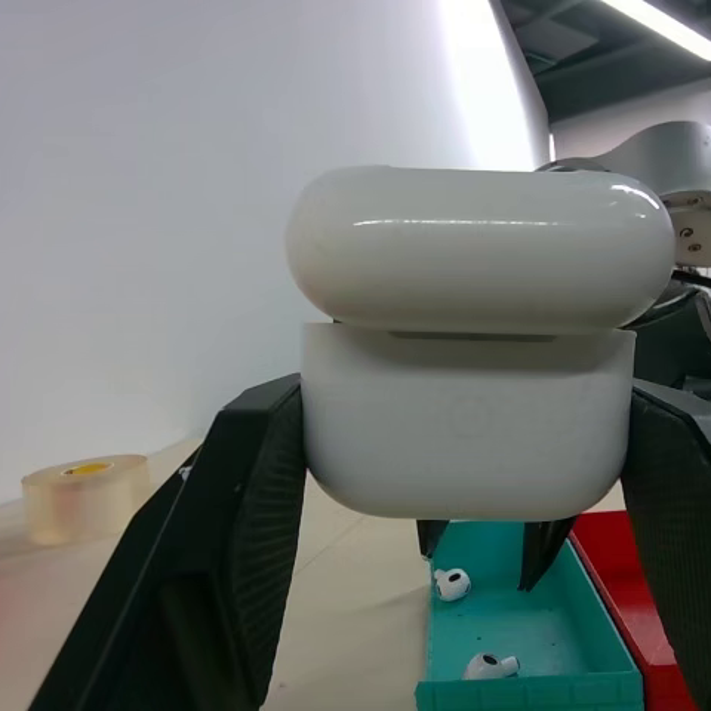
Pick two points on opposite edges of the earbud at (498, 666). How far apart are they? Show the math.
Actual size ≈ 2.3 cm
Opposite edges: (467, 666), (519, 666)
Size in the image = 519 − 467 = 52 px
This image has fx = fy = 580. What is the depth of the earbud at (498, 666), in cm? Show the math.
Depth = focal length × actual size / size in the image = 580 × 2.3 / 52 = 25.7 cm
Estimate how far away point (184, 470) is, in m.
0.069
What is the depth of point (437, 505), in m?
0.088
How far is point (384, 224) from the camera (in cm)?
7.2
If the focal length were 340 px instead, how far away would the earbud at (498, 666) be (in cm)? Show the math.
Depth = focal length × actual size / size in the image = 340 × 2.3 / 52 = 15.0 cm
